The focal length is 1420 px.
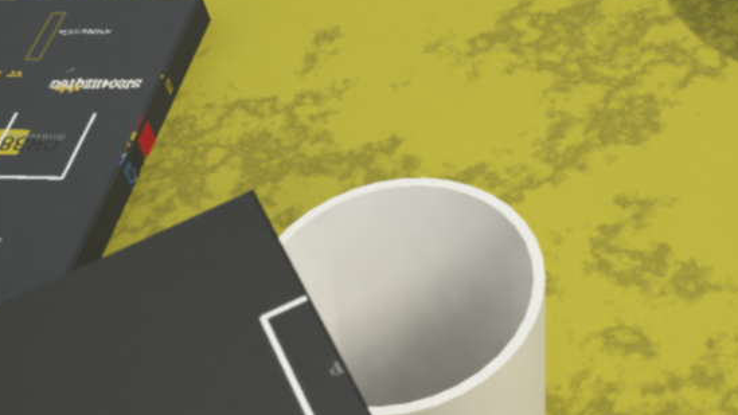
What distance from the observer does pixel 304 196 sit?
23.04 inches

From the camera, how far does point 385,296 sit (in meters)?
0.46

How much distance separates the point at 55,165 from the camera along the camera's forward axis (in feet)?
1.99

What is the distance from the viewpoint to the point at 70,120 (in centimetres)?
62.7

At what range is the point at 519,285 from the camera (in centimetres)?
42.5
